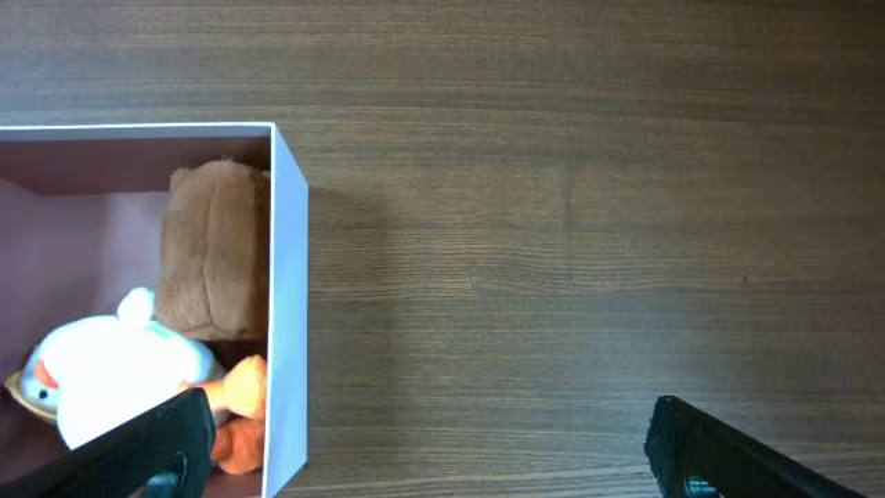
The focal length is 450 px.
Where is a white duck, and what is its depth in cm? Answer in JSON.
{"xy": [115, 361], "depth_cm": 23.5}
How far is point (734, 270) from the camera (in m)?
0.34
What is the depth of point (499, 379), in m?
0.31
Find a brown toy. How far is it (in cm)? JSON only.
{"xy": [210, 303], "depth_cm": 23.9}
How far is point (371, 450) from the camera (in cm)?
29.0
